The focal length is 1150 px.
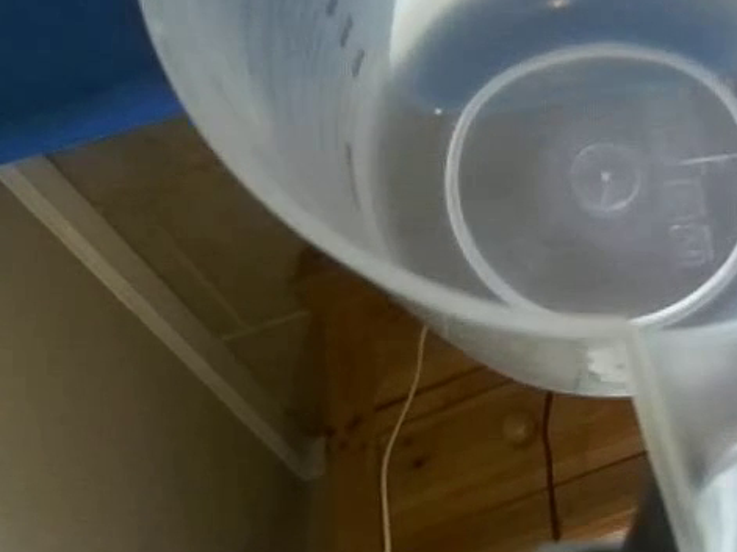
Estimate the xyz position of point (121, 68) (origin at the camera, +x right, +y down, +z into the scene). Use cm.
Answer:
(-8.4, -7.2, 43.2)

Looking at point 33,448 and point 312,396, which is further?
point 312,396

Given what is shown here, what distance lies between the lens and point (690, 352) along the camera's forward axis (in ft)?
0.481

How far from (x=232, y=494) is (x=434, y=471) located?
0.963 feet

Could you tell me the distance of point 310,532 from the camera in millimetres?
1849

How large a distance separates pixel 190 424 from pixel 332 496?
263 millimetres

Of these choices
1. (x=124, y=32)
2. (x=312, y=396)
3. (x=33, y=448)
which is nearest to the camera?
(x=124, y=32)

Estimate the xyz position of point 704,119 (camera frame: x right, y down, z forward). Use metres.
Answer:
(0.070, -0.033, 0.235)

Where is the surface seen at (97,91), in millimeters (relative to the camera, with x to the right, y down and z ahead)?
(-93, -64, 437)

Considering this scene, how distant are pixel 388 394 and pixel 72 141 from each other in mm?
1412

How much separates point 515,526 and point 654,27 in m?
1.289

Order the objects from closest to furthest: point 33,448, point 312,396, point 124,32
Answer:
point 124,32
point 33,448
point 312,396

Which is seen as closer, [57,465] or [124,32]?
[124,32]

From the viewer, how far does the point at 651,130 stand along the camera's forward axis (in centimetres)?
23.7

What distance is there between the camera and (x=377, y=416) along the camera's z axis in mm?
1827

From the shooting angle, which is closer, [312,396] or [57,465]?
[57,465]

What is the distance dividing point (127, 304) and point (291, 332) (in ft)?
1.434

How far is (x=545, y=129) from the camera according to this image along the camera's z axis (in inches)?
9.48

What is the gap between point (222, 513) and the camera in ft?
5.405

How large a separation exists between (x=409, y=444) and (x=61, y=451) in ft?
1.791

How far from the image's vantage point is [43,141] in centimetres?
44.9

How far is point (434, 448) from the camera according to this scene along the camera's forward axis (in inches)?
66.19

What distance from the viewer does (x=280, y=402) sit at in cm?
196.8
